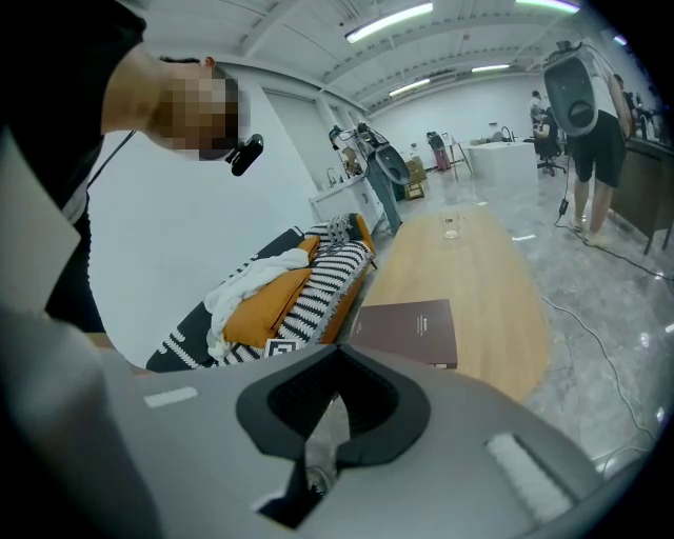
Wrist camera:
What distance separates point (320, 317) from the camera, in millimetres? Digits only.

687

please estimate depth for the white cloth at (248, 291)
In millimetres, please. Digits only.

795

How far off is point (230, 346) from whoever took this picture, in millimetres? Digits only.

674

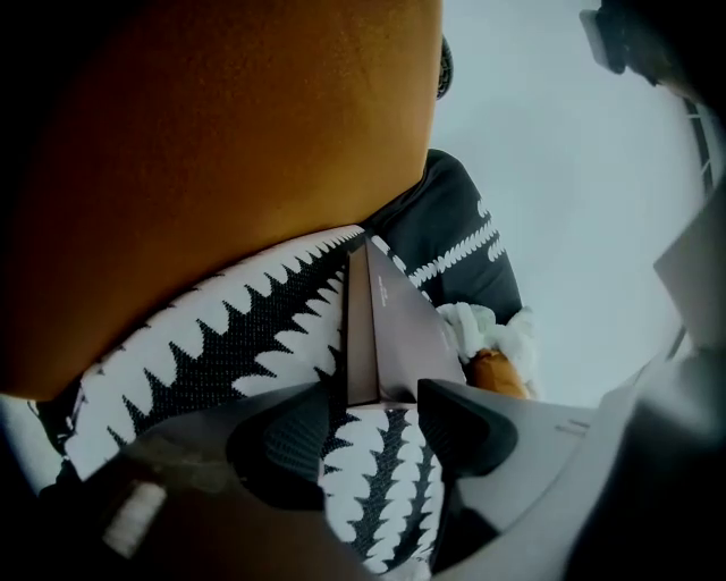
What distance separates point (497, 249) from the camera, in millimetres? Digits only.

414

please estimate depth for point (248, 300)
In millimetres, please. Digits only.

88

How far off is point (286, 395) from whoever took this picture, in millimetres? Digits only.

65

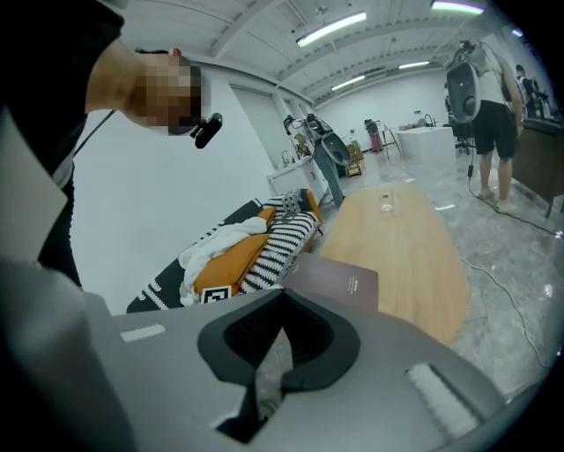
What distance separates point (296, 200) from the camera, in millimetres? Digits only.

1180

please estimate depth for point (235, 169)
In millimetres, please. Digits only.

1350

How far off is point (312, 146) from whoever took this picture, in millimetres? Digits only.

1508

